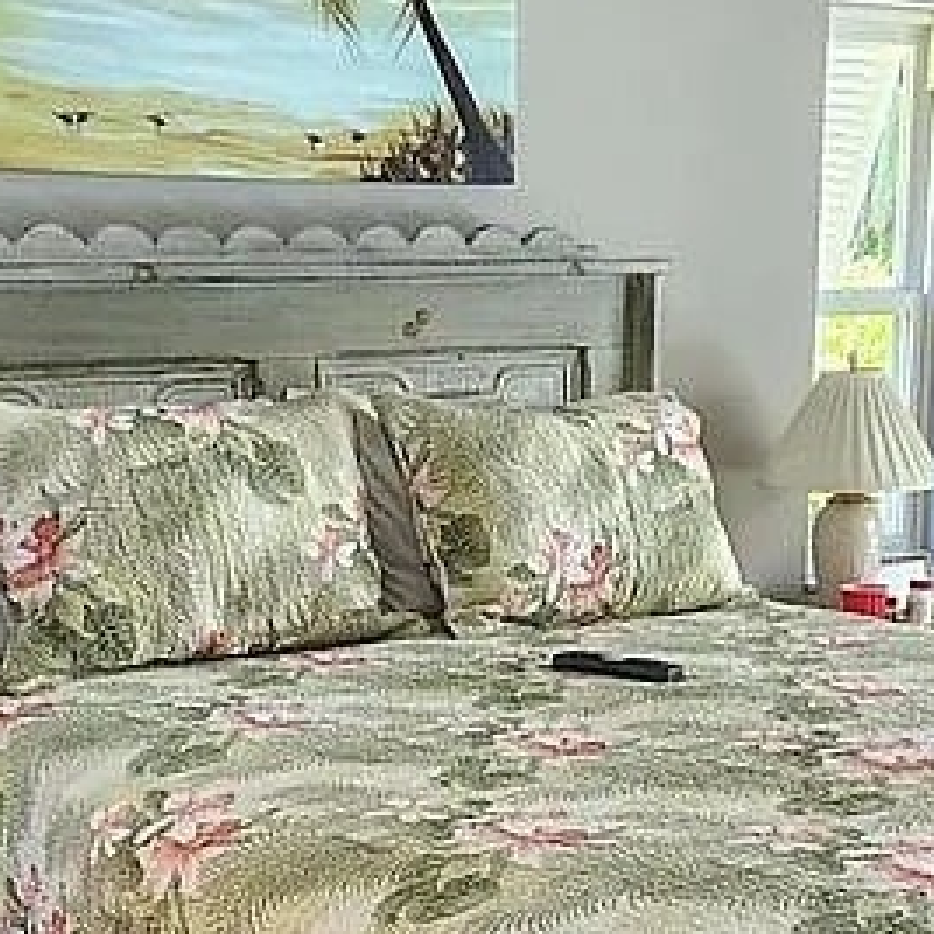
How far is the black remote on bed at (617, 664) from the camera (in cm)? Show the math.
Opposite edges: (549, 659), (685, 675)
True size ≈ 18.0 cm
Size in pixels = √((685 − 549)² + (675 − 659)²) = 137 px
Focal length ≈ 1810 px
Distance = focal length × true size / size in pixels = 1810 × 18.0 / 137 = 237.8 cm
